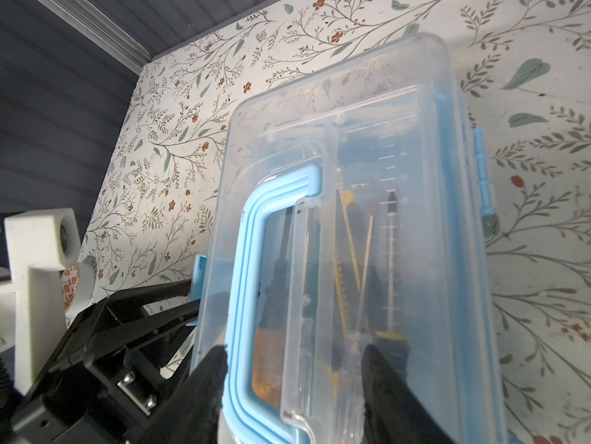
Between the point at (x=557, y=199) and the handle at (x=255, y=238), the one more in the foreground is the handle at (x=255, y=238).
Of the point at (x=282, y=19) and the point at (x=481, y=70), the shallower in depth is the point at (x=481, y=70).
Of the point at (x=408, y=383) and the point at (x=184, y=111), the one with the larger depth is the point at (x=184, y=111).
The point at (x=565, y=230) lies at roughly 7 in from the camera.
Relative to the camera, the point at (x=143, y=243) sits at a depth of 17 in.
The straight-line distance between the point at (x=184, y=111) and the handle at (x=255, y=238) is 17 in.
